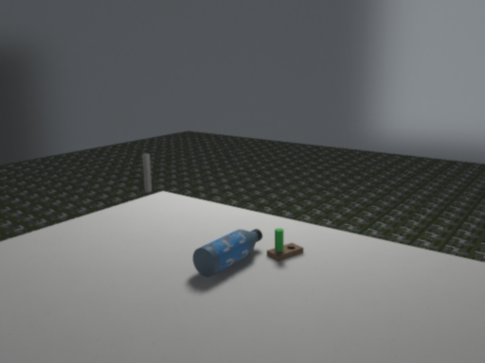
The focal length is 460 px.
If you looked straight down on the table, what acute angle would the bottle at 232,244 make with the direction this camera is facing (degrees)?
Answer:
37
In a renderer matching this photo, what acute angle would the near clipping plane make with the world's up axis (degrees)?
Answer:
15
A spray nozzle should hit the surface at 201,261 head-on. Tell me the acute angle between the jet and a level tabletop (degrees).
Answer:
0
